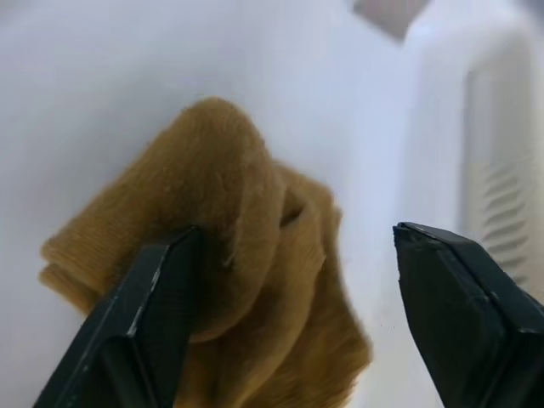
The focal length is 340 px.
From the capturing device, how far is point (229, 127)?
9.9 centimetres

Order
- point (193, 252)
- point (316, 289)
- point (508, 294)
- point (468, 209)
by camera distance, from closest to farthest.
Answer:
point (508, 294) → point (193, 252) → point (316, 289) → point (468, 209)

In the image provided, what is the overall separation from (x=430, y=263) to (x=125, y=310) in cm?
6.5

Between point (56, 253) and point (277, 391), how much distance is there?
7.1 centimetres

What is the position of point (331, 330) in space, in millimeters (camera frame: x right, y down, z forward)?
(20, 39, 104)

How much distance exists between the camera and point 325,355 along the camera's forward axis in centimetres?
10.0

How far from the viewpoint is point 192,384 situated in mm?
88

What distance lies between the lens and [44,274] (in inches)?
3.42

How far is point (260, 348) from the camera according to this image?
0.293 ft

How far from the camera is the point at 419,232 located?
8.3 cm

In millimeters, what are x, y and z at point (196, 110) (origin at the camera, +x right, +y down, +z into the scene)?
(-22, -29, 103)

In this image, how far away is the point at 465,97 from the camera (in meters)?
0.240

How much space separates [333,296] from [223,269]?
4.2 centimetres

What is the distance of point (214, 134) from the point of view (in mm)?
99

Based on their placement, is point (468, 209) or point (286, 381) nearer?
point (286, 381)

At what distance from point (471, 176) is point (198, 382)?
0.205m

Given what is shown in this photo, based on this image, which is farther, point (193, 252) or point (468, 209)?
point (468, 209)

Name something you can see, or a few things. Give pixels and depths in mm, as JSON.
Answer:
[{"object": "mustard-yellow sock", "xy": [229, 256], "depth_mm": 90}]
